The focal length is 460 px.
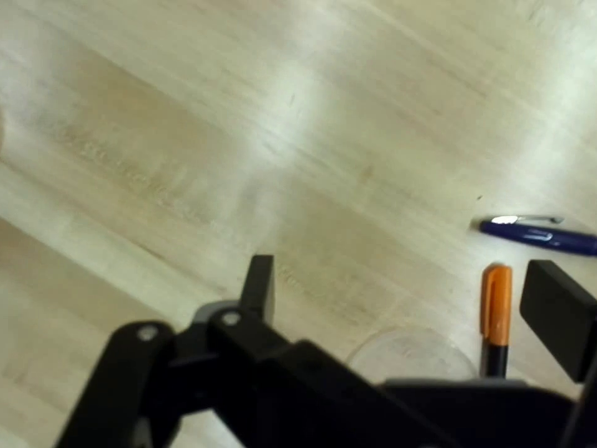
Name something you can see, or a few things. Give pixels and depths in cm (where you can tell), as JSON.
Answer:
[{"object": "faint clear disc", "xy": [413, 356]}, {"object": "orange-capped black marker", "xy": [498, 305], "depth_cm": 24.6}]

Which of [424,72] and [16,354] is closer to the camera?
[424,72]

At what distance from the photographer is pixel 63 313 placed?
0.266m

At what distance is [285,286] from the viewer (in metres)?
0.255

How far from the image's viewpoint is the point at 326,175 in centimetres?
24.8

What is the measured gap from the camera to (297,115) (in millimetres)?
246

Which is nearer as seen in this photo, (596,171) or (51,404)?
(596,171)

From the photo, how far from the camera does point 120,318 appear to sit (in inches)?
10.39

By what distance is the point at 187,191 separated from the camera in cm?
25.4

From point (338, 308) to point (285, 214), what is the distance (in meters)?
0.060

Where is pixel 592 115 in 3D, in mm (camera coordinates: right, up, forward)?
(157, 58, 237)

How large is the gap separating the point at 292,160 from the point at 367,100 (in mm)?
51

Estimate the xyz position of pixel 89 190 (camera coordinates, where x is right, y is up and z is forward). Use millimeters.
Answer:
(-116, 18, 258)

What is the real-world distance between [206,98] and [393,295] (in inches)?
5.84

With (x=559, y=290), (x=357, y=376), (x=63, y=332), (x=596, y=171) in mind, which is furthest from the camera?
(x=63, y=332)

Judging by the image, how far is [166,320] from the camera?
262 mm

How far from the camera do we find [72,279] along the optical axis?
0.264 m

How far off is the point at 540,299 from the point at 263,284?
0.294ft
